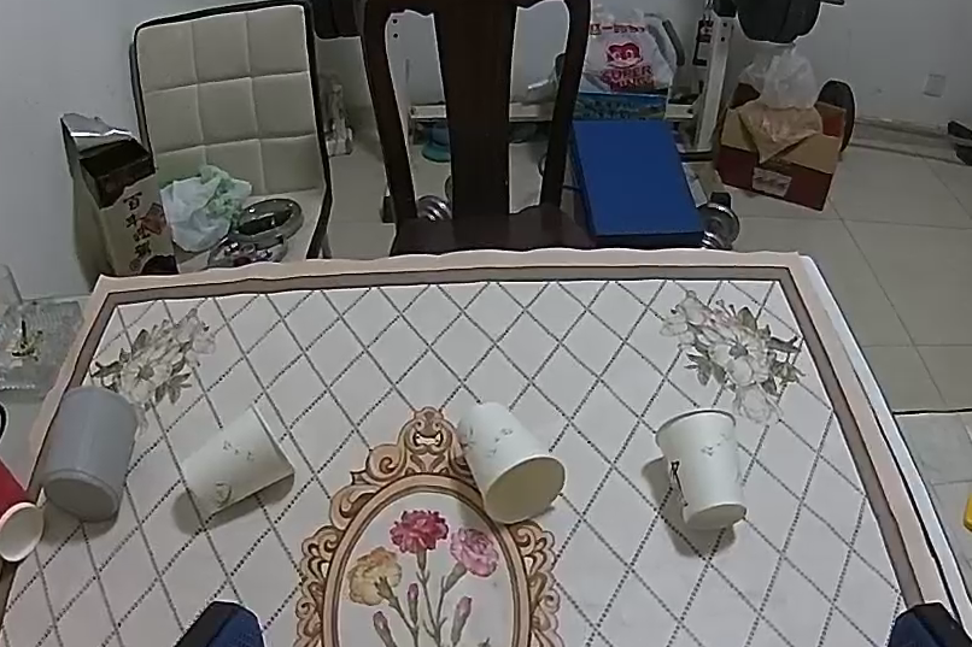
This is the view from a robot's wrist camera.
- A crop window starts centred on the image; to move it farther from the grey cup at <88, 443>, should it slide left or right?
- Right.
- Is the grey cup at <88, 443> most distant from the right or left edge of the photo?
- Right.
